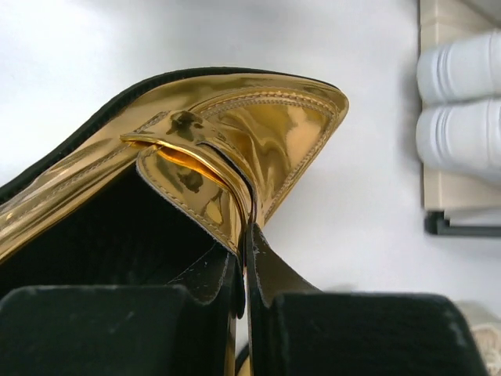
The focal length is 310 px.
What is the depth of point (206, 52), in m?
0.29
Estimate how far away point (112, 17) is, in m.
0.26
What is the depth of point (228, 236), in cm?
12.1
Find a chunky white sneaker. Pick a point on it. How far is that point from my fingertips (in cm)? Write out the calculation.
Where the fingertips would meet: at (242, 232), depth: about 14.9 cm
Chunky white sneaker: at (458, 70), depth: about 30.9 cm
Forward = object depth - fingertip depth = 30.9 - 14.9 = 16.0 cm
Right of the fingertips: about 21.6 cm
Down from the fingertips: about -14.2 cm
Total distance = sqrt(forward^2 + right^2 + down^2) = sqrt(16.0^2 + 21.6^2 + (-14.2)^2) = 30.4 cm
